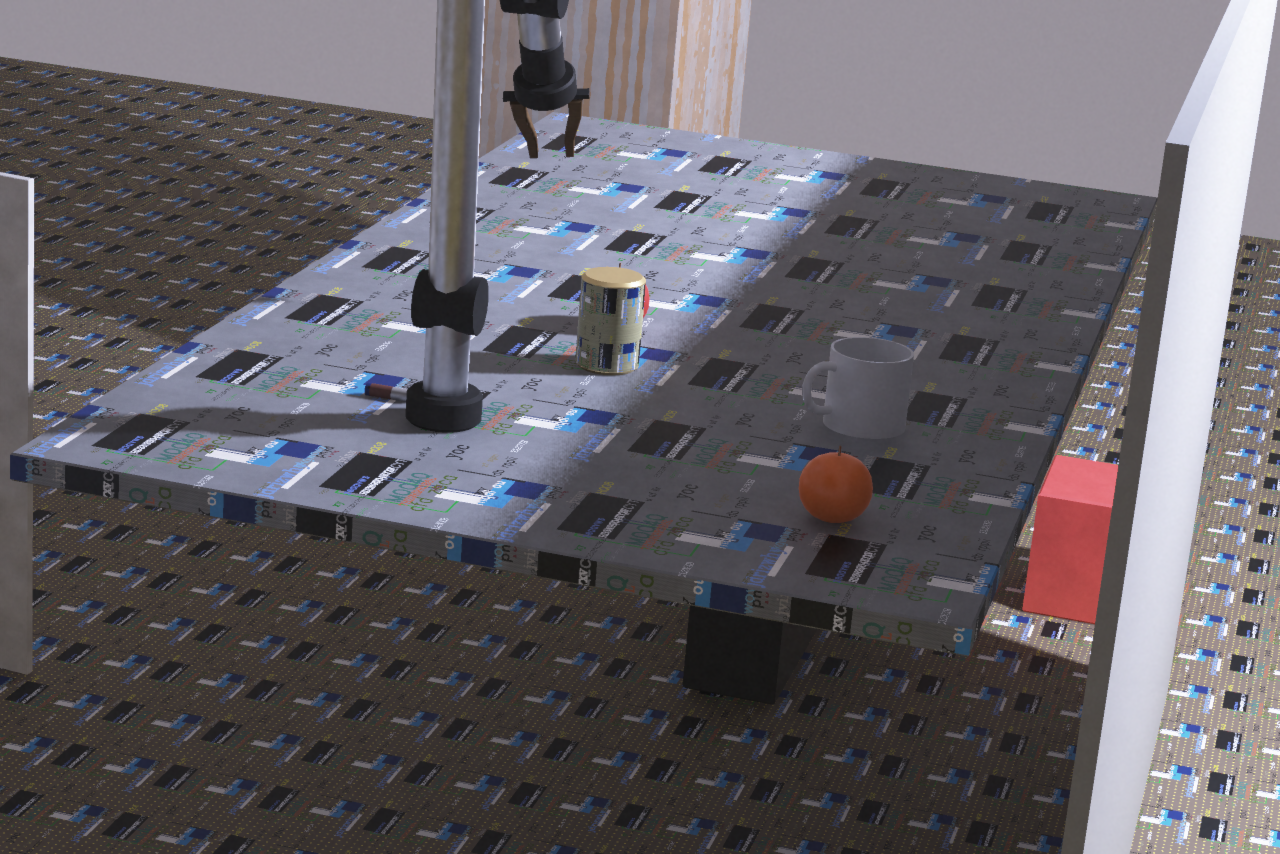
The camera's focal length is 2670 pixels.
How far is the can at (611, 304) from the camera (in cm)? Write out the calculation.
Actual size: about 12.3 cm
Edge pixels: (606, 374), (614, 267)
Size in the image = sqrt((614 - 606)^2 + (374 - 267)^2) = 107 px
Distance = focal length * actual size / size in the image = 2670 * 12.3 / 107 = 306.9 cm
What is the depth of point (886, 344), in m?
2.971
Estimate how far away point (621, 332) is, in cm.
303.7
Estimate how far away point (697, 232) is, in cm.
367.8
